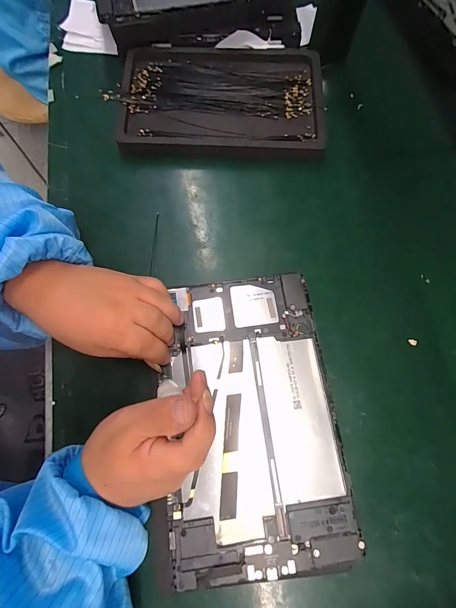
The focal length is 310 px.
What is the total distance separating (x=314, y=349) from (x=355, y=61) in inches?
15.62

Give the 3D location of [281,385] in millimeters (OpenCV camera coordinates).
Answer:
(48, 73, 280)

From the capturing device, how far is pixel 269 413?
0.894 feet

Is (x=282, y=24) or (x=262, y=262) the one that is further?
(x=282, y=24)

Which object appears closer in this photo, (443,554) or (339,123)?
(443,554)

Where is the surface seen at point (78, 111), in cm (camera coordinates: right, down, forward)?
(-18.4, -23.7, 38.3)

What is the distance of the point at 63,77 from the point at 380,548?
624 millimetres

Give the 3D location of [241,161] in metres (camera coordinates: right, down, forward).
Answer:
(0.016, -0.173, 0.377)

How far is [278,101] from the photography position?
15.42 inches

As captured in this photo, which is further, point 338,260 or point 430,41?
point 430,41

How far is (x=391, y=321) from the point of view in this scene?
0.326 m

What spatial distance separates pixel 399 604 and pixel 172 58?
62.1 centimetres

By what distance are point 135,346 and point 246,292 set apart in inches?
4.68

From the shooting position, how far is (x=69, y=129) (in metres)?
0.381

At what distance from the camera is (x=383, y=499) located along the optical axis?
27.4 cm

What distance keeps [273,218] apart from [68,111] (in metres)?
0.288

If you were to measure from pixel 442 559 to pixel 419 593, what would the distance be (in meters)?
0.033

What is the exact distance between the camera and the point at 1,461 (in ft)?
0.889

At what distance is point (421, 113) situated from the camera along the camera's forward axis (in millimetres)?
421

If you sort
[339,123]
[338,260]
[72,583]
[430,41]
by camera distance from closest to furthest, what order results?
[72,583], [338,260], [339,123], [430,41]

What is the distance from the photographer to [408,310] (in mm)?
332

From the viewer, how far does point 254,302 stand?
304 millimetres

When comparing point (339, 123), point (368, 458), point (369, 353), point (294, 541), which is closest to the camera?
point (294, 541)
